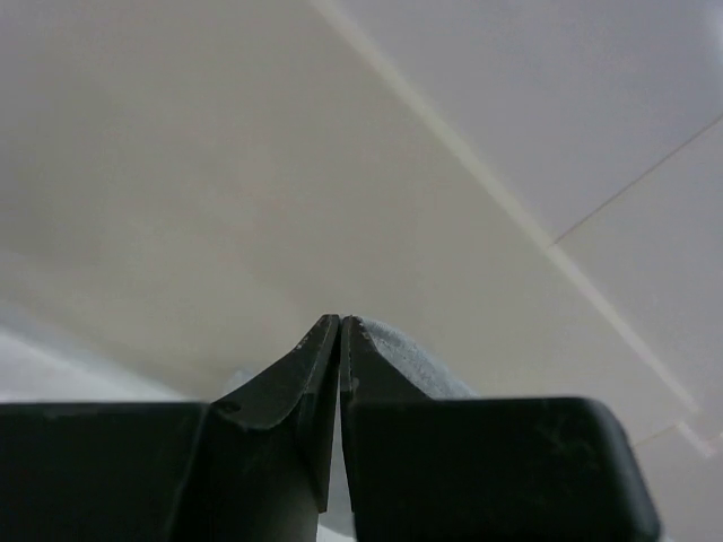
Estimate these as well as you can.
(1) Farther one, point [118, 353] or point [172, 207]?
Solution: point [118, 353]
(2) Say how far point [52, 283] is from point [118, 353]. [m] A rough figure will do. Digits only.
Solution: 0.13
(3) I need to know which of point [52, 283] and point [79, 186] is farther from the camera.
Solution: point [52, 283]
